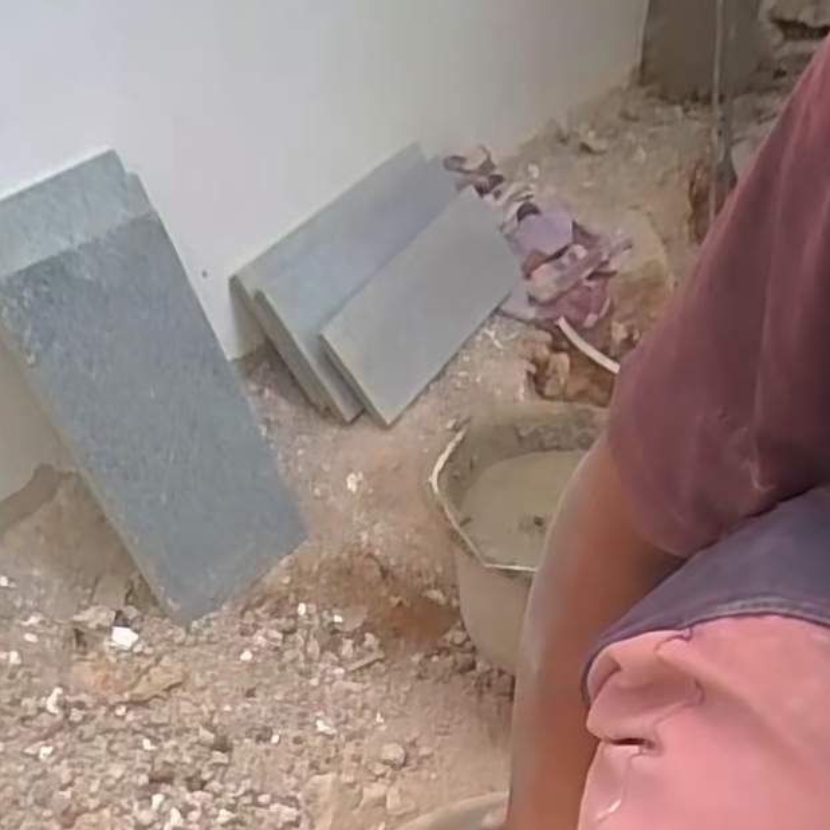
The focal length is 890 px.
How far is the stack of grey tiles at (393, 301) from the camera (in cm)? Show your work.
Opposite edges: (286, 366), (494, 210)
Physical size ≈ 26.8 cm
Size in pixels = √((494 − 286)² + (366 − 210)²) = 260 px
Distance = focal length × physical size ÷ size in pixels = 890 × 26.8 ÷ 260 = 91.7 cm
